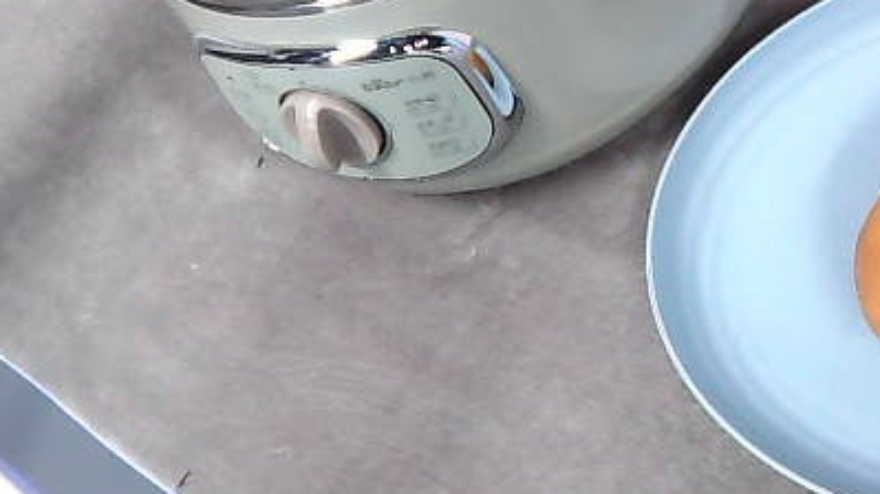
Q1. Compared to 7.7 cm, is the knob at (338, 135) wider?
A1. No.

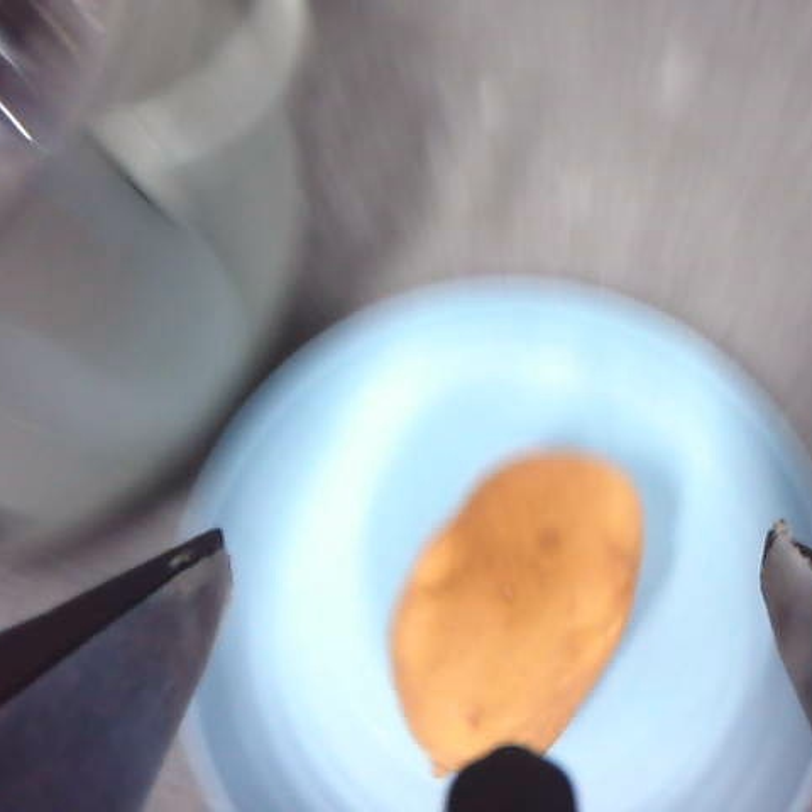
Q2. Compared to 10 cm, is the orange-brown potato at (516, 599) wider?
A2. No.

